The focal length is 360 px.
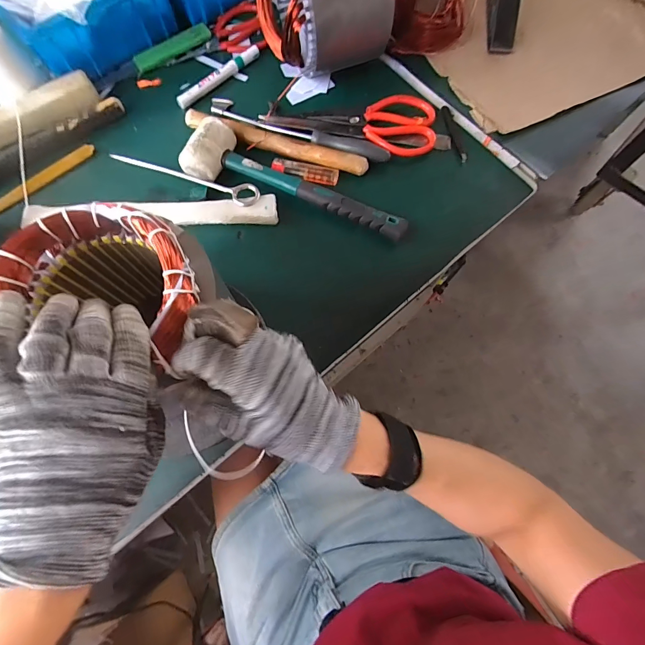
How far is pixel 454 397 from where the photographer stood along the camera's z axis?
106.6 cm

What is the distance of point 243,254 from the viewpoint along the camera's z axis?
442 mm

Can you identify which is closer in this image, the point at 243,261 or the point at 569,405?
the point at 243,261

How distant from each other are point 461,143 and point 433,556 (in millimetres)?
528

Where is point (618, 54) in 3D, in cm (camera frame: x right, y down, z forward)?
(43.5, -39.4, 52.3)

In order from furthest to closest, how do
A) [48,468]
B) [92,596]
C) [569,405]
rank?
[569,405], [92,596], [48,468]

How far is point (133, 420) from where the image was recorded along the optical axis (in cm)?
20.1

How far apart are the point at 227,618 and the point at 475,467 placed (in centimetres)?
44.6

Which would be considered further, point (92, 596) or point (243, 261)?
point (92, 596)

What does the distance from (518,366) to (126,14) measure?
122.5 centimetres

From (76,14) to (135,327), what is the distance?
1.511 feet

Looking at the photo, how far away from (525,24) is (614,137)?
34.92 inches

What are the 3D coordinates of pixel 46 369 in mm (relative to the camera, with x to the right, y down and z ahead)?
(-140, 24, 182)

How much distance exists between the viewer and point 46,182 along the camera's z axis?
462mm

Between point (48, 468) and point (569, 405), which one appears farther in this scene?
point (569, 405)

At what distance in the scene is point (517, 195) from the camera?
44.4cm

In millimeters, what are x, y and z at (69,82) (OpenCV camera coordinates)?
(-328, -312, 463)

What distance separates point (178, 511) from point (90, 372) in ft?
3.153

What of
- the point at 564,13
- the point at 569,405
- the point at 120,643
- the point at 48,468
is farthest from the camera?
the point at 569,405

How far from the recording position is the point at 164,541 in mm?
937

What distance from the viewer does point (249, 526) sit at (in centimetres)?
50.0

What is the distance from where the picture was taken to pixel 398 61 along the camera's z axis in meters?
0.522

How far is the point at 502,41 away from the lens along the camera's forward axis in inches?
20.05
